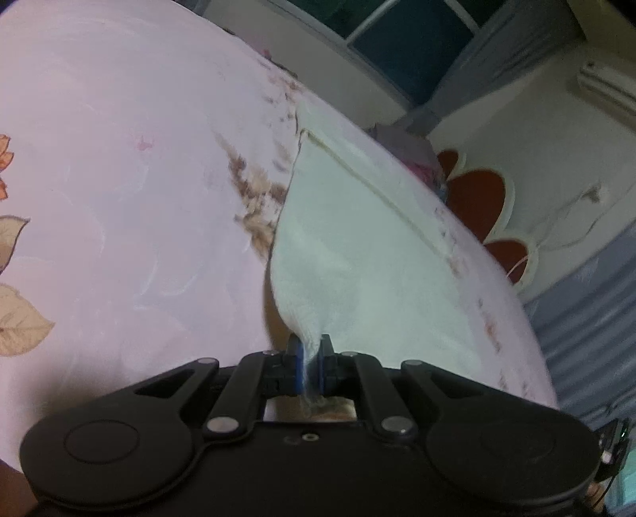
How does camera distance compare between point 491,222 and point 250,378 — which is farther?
point 491,222

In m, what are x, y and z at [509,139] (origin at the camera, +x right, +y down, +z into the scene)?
(1.454, -0.953, 1.619)

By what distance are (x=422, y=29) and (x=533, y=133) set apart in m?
1.079

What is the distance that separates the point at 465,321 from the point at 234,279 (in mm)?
386

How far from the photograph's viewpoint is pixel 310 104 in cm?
51.9

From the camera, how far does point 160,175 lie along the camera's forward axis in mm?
161

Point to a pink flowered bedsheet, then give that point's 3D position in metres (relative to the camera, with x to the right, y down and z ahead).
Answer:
[119,178], at (-0.108, -0.052, 0.136)

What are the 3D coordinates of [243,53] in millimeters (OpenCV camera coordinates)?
(-132, -435, 463)

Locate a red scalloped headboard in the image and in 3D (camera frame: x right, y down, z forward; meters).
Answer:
(477, 195), at (1.068, -0.478, 1.615)

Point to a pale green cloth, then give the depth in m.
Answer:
(357, 254), 0.274 m

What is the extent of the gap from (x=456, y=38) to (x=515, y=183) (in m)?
1.188

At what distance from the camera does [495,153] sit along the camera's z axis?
5.569 ft

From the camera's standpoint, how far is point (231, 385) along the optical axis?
0.264 feet

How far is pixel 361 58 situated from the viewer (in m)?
1.668

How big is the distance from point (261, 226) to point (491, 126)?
8.068 feet

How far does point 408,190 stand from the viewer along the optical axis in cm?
63.4

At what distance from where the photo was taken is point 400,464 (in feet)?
0.153

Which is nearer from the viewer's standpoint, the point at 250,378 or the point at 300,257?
the point at 250,378

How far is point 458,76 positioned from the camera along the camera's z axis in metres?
1.603

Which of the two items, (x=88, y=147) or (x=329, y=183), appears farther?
(x=329, y=183)
